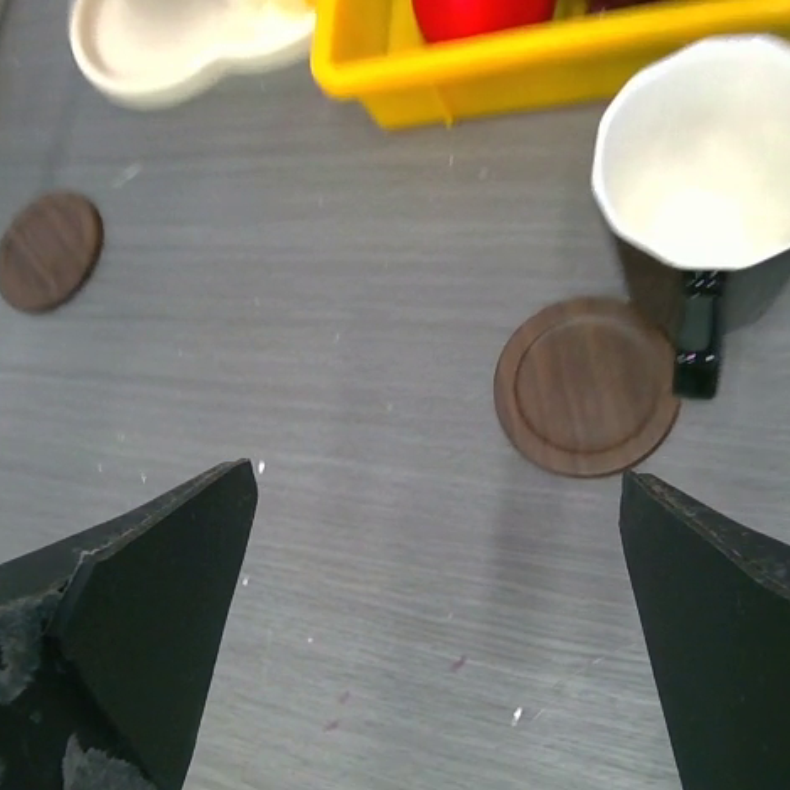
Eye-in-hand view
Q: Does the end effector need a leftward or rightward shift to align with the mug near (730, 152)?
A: Right.
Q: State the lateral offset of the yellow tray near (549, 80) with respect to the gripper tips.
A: 0.055 meters to the right.
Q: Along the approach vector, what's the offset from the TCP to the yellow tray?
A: ~0.261 meters.
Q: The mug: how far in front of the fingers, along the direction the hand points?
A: ~0.139 meters.
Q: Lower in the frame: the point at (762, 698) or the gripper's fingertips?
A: The point at (762, 698).
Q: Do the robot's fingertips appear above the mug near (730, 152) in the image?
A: No.
